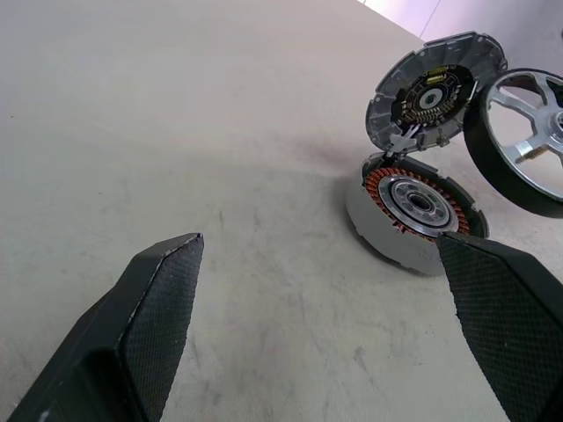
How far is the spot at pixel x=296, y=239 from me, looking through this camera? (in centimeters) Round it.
20 centimeters or so.
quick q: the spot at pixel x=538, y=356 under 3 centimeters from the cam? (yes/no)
No.
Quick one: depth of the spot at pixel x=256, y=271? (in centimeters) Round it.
About 18 centimeters.
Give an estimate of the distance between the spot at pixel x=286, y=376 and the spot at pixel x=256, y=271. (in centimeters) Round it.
Roughly 5 centimeters in a straight line.
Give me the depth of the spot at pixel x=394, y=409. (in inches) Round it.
Depth: 6 inches.
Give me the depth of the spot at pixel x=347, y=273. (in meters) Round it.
Looks like 0.19 meters.
